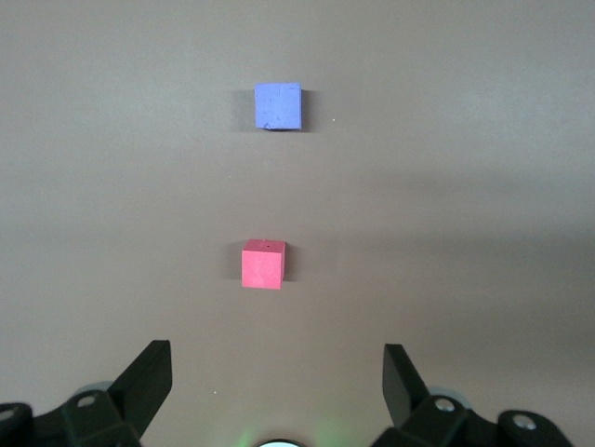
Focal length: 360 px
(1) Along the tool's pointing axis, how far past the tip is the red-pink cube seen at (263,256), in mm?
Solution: 378 mm forward.
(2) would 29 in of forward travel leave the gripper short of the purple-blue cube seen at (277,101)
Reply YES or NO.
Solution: NO
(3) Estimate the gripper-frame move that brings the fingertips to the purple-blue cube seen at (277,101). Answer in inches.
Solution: You'd move 0.8 in to the left, 8.0 in up and 13.5 in forward.
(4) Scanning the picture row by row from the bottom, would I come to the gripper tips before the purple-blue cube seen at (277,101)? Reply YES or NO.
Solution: YES.
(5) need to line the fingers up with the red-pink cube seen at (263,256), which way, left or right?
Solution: From what I can see, left.
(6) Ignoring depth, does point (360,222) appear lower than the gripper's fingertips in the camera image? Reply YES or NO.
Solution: NO.
